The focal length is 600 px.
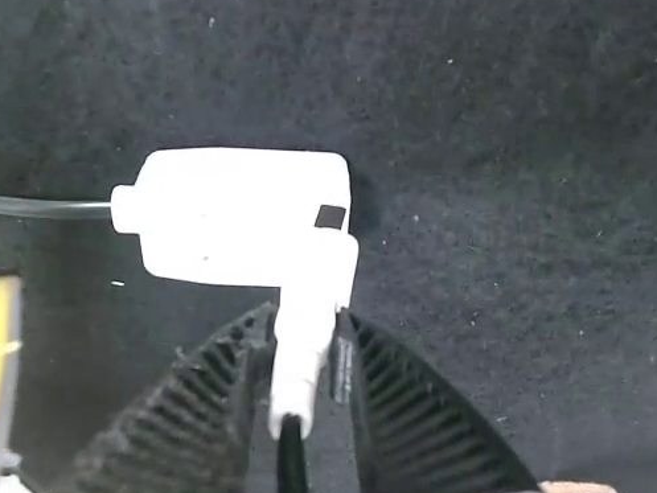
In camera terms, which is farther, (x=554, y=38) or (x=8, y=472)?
(x=8, y=472)

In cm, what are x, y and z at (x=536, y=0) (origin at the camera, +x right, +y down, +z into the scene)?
(4.4, -5.2, 12.7)

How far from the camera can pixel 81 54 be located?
0.135 meters

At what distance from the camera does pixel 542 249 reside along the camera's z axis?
16.4cm

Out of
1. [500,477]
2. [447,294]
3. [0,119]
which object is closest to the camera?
[500,477]

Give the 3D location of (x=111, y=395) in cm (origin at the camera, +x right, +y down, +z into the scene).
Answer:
(-7.1, 4.9, 20.0)

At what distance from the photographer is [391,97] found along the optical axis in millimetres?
140

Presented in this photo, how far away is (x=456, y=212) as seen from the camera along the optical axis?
0.158 m

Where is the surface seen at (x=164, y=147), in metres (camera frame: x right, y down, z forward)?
(-0.040, -0.024, 0.148)

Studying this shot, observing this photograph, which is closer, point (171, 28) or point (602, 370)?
point (171, 28)

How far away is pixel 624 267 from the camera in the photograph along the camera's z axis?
168 millimetres

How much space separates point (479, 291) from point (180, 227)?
0.281ft

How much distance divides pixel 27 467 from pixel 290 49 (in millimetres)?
182

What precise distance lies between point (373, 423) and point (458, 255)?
0.080 meters

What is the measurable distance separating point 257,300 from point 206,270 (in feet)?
0.088

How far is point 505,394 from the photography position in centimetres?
19.8

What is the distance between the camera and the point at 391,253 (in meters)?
0.165

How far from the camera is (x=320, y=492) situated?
23.0 cm

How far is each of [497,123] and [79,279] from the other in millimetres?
121

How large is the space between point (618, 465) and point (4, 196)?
0.221m

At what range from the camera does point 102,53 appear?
5.32 inches

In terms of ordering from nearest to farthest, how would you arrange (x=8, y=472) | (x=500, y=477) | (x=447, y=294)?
(x=500, y=477), (x=447, y=294), (x=8, y=472)

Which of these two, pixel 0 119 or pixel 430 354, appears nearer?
pixel 0 119
